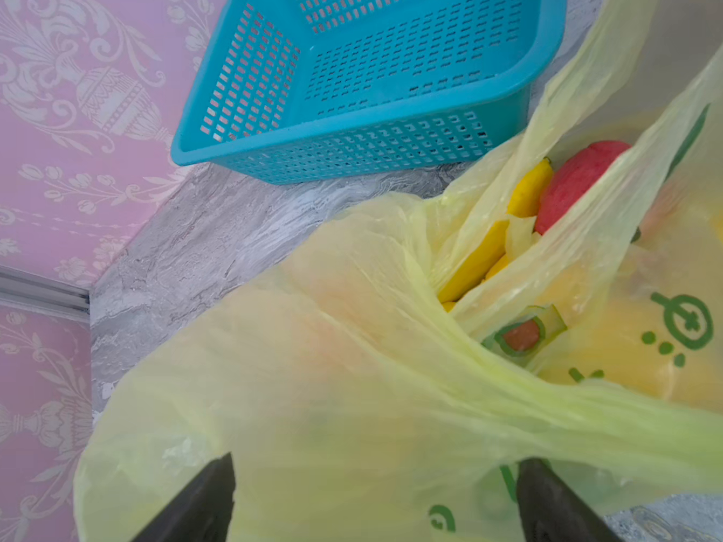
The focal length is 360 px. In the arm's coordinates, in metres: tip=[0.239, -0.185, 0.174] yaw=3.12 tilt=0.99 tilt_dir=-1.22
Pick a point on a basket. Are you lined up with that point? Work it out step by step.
Basket: at (373, 62)
Spot straight below the gripper: (498, 458)
Offset right in the picture ≈ -0.080 m
Offset up in the picture ≈ 0.373 m
Picture right, in the arm's axes = (cos(yaw), sin(yaw)) = (cos(3.12), sin(3.12)) = (-1.000, 0.022)
Picture up, in the arm's axes = (-sin(yaw), cos(yaw)) = (-0.022, -1.000)
Move = offset right × picture right + offset up × picture up = -0.080 × (-1.000, 0.022) + 0.373 × (-0.022, -1.000) = (0.072, -0.375) m
Goal = tip + move = (0.239, -0.185) + (0.072, -0.375) = (0.311, -0.560) m
Length of the move = √(0.072² + (-0.375)²) = 0.382 m
Lined up (within 0.02 m)? 0.382 ≥ 0.02, so no
